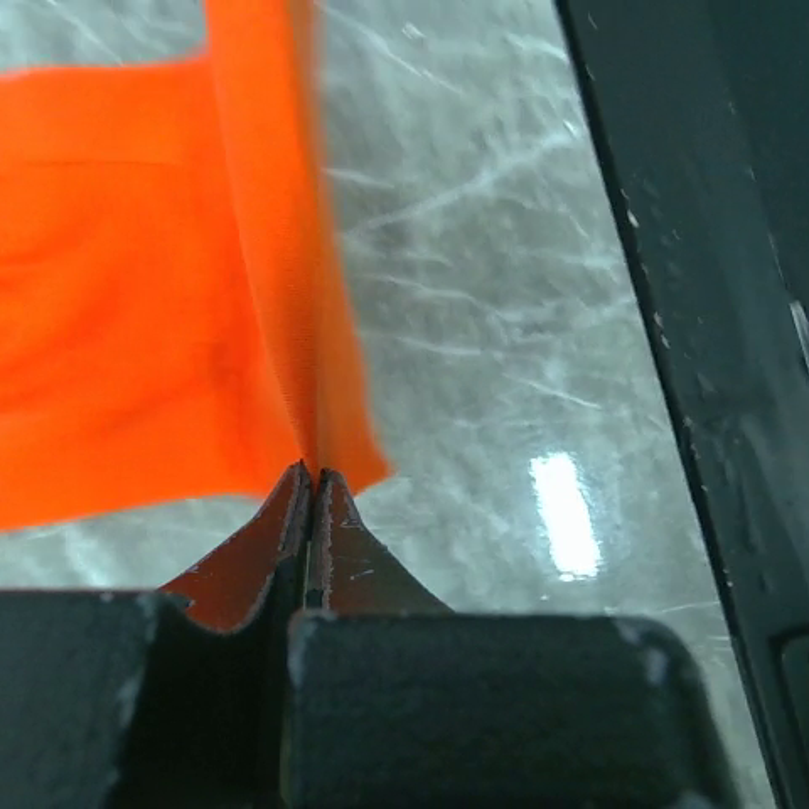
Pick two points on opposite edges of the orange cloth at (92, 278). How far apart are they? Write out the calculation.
True span ≈ 23.8 cm
Endpoints: (68, 68), (120, 508)
Span in the image = √((120 - 68)² + (508 - 68)²) = 443 px
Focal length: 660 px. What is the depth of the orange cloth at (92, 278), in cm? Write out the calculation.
Distance = focal length · true span / span in the image = 660 · 23.8 / 443 = 35.5 cm
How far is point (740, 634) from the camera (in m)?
0.315
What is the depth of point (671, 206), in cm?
32.8
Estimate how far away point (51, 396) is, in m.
0.337
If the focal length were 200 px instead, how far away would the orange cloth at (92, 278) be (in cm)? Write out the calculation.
Distance = focal length · true span / span in the image = 200 · 23.8 / 443 = 10.7 cm
